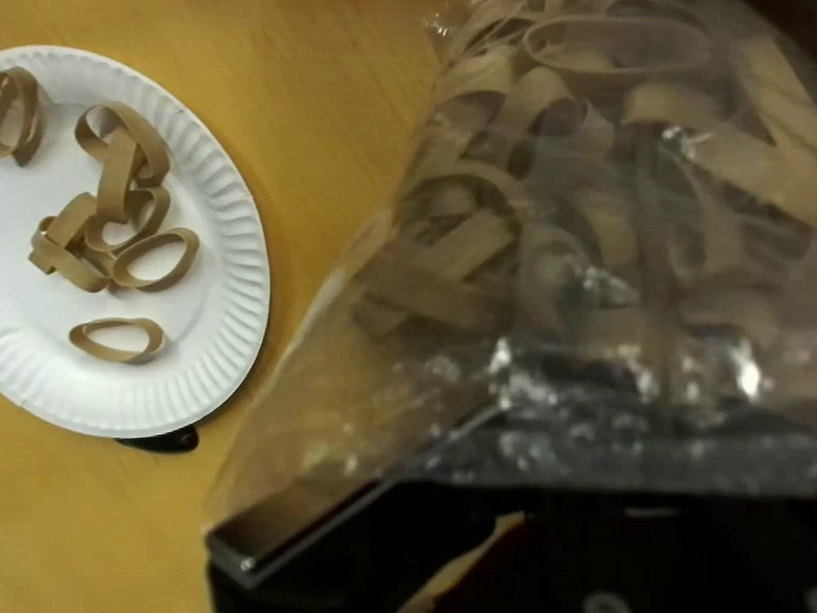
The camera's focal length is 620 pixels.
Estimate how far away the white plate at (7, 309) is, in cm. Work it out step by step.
True size ≈ 22.1 cm
Opposite edges: (92, 54), (92, 434)
Size in pixels = 434 - 54 = 380 px
Depth = focal length · true size / size in pixels = 620 · 22.1 / 380 = 36.1 cm
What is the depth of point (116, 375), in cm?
38.2
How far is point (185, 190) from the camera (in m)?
0.341
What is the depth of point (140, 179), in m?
0.333
